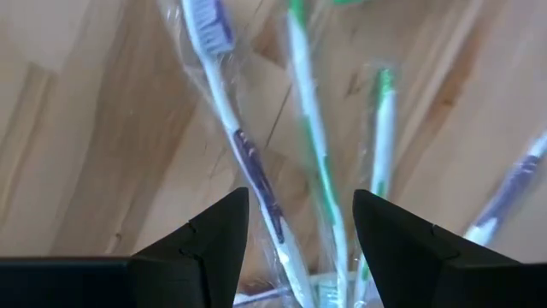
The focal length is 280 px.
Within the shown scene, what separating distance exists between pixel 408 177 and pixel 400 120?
1.49 inches

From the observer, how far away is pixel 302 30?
13.9 cm

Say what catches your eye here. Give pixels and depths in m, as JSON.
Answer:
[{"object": "purple-handled toothbrush", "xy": [239, 146], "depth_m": 0.142}]

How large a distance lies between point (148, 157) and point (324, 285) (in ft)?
0.415

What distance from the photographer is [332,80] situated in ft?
0.489

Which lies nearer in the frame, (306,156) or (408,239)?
(408,239)

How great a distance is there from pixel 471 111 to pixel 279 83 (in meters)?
0.129

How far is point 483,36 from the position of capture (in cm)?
16.6

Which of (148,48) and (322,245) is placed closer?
(148,48)

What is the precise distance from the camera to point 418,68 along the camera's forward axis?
0.526 ft

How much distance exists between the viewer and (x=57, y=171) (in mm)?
125

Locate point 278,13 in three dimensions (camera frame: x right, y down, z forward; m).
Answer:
(0.002, -0.070, 0.134)

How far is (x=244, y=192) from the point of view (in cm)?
10.4

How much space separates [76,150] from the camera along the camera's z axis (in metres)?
0.125

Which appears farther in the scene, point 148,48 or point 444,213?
point 444,213

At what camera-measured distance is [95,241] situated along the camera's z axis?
136 millimetres

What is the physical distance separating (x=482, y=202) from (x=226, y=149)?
0.185 metres

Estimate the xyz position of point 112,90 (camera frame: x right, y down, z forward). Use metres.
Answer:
(-0.073, -0.030, 0.124)
